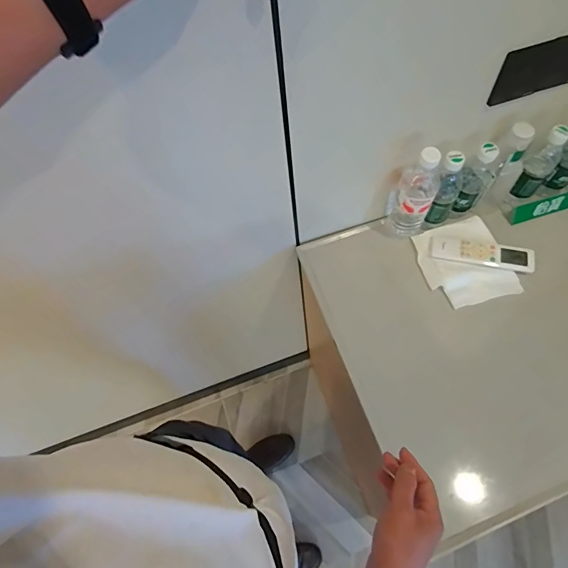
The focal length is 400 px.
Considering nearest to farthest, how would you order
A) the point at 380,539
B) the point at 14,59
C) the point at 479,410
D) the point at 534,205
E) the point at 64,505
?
the point at 64,505 < the point at 14,59 < the point at 380,539 < the point at 534,205 < the point at 479,410

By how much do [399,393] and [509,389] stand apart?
247mm

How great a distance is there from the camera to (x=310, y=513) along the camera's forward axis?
122.6cm

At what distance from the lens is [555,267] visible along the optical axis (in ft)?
2.869

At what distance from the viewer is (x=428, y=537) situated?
405 mm

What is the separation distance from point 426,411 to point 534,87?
0.695m

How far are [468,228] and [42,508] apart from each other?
0.751m

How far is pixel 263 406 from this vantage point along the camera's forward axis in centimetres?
138.1

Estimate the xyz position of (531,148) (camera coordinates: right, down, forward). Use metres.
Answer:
(0.480, -0.261, 0.727)

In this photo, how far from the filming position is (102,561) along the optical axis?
0.235 meters

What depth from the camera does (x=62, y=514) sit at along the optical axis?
0.775 ft

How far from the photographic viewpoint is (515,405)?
2.655 ft

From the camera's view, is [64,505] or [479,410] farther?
[479,410]

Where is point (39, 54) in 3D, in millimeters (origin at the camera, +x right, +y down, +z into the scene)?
(-164, -156, 281)

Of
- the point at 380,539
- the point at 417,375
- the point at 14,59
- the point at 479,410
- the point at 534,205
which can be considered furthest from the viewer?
the point at 417,375

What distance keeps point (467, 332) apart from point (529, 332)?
0.436 feet

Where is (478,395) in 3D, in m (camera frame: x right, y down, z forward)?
(0.436, 0.250, 0.866)

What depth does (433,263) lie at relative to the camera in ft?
2.427

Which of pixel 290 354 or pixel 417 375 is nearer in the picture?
pixel 417 375

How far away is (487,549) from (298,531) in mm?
550

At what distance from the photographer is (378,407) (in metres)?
0.971

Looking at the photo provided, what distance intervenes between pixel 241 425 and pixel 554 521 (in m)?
1.031

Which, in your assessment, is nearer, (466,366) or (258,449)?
(466,366)
